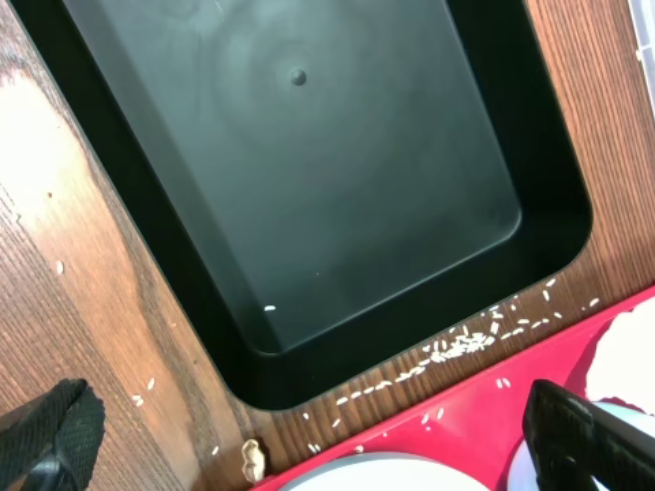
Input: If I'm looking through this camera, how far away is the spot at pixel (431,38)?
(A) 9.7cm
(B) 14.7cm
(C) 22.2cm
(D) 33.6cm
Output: (C) 22.2cm
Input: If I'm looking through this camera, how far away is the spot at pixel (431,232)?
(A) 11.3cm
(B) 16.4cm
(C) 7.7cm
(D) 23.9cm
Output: (D) 23.9cm
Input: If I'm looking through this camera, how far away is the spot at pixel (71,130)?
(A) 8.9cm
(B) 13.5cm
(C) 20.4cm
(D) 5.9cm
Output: (C) 20.4cm
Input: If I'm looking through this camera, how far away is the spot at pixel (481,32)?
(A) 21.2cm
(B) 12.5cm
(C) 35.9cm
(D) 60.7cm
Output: (A) 21.2cm
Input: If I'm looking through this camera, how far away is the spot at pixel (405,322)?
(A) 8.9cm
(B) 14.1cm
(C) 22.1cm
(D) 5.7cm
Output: (C) 22.1cm
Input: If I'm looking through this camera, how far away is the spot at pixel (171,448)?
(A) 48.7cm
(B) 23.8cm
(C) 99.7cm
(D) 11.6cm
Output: (B) 23.8cm
